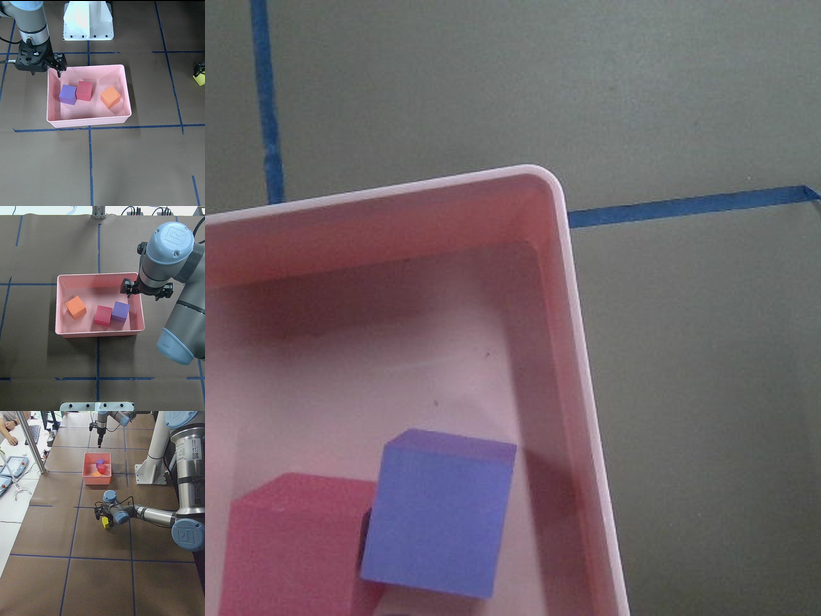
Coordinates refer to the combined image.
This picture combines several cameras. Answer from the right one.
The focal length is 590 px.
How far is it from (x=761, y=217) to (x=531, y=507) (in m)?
0.21

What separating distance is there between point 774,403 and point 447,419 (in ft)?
0.61

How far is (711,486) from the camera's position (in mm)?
333

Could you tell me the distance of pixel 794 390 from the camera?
1.098 ft

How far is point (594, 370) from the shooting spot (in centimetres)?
34.0

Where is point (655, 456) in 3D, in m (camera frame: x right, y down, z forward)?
(0.082, 0.084, 0.335)

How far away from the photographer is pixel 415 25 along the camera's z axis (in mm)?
360

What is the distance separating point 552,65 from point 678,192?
4.22 inches

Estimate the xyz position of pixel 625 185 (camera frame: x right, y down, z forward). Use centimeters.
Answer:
(6.6, -7.2, 34.7)

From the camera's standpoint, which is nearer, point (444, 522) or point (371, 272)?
point (444, 522)

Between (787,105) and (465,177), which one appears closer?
(465,177)

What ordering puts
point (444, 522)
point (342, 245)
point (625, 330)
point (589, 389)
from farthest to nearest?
point (625, 330), point (342, 245), point (444, 522), point (589, 389)

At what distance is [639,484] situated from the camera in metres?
0.33

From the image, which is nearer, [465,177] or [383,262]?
[465,177]

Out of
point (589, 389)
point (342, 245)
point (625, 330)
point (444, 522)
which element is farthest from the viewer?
point (625, 330)

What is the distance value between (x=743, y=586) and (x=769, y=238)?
19.9 centimetres

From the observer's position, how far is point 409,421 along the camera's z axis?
1.114 feet

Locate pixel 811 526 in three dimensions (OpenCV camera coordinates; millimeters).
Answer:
(169, 124, 329)

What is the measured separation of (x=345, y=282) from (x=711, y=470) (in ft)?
0.77

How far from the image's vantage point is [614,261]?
34.4 cm

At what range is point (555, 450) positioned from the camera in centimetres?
33.5

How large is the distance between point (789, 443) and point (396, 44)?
329mm

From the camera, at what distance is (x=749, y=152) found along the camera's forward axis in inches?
13.61
